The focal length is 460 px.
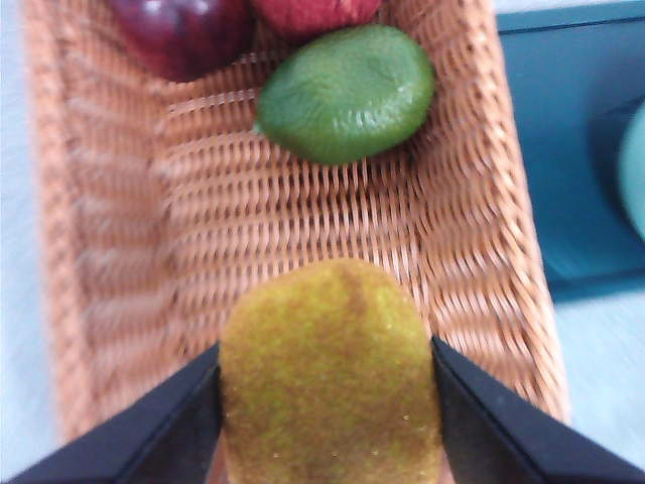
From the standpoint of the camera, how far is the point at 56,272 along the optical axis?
18.2 cm

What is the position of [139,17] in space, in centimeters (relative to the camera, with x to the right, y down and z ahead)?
(-8.1, -9.6, 19.5)

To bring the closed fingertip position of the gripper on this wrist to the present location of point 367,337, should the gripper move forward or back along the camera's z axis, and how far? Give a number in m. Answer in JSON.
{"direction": "back", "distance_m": 0.022}

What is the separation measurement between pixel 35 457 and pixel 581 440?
0.847 feet

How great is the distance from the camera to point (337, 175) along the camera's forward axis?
24.4 centimetres

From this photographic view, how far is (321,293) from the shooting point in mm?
105

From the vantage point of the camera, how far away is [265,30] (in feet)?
0.82

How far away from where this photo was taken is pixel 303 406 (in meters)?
0.10

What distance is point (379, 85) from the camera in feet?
0.65

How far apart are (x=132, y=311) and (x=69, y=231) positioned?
45 millimetres

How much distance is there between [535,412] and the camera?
0.08 metres

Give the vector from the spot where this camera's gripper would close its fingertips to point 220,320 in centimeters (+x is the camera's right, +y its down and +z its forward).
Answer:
(-5.7, 1.0, 11.0)

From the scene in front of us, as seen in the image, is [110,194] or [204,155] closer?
[110,194]

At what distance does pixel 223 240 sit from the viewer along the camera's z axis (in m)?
0.24

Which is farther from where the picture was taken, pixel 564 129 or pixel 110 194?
pixel 564 129

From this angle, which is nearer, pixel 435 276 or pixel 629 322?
pixel 435 276

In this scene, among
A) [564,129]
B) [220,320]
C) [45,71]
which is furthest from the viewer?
[564,129]

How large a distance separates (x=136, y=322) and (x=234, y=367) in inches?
4.96

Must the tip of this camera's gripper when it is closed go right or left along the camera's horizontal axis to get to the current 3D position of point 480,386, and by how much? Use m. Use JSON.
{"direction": "right", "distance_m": 0.029}

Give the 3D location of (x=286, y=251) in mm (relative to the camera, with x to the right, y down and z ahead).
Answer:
(-23, 5, 238)

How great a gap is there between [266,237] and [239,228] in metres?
0.01

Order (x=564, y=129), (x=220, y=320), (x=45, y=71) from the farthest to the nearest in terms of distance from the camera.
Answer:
(x=564, y=129) > (x=220, y=320) > (x=45, y=71)

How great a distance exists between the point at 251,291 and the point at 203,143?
0.497 feet

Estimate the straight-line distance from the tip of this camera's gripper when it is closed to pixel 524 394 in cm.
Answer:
10.7

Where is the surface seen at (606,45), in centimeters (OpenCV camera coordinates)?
(16.0, -11.4, 26.5)

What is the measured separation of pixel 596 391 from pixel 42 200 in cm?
28.3

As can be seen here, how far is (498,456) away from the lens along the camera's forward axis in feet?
0.26
